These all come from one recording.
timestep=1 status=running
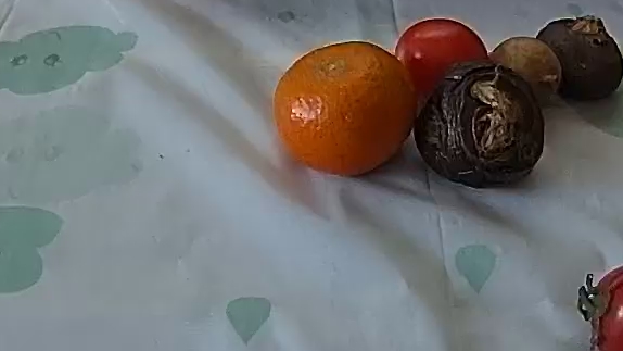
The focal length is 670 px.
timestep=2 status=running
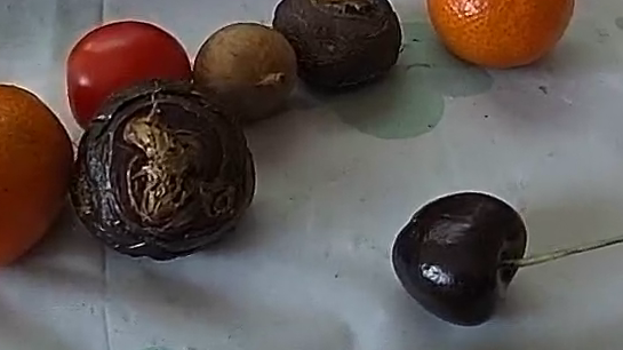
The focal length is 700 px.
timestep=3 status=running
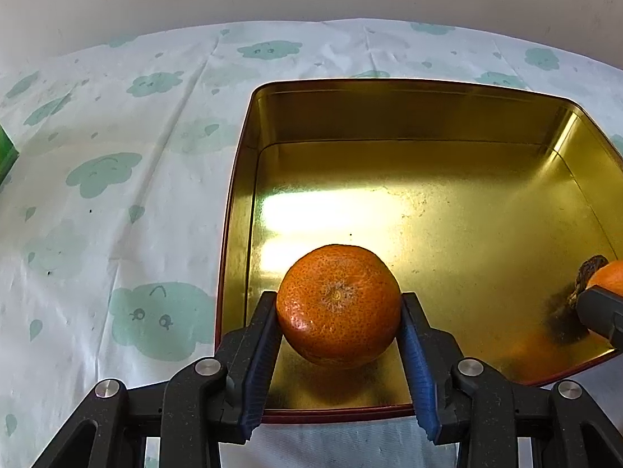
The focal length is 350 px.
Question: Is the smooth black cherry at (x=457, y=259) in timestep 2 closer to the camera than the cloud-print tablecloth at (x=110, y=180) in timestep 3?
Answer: Yes.

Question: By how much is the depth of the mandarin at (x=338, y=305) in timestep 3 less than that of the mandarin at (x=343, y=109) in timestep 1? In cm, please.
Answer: 8.0

